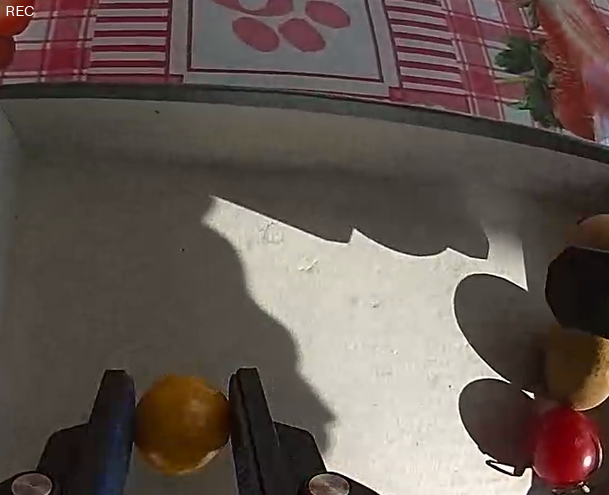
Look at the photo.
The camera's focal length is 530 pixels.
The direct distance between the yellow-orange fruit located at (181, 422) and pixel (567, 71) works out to 20.0 cm.
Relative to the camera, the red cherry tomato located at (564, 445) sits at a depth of 13.4 cm.
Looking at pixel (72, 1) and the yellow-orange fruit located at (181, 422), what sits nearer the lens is the yellow-orange fruit located at (181, 422).
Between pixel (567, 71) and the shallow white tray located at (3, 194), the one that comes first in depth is the shallow white tray located at (3, 194).
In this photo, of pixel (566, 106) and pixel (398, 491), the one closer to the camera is pixel (398, 491).
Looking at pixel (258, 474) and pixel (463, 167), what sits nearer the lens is pixel (258, 474).
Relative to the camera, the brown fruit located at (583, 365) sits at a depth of 13.8 cm.
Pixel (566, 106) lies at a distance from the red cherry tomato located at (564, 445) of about 12.9 cm.
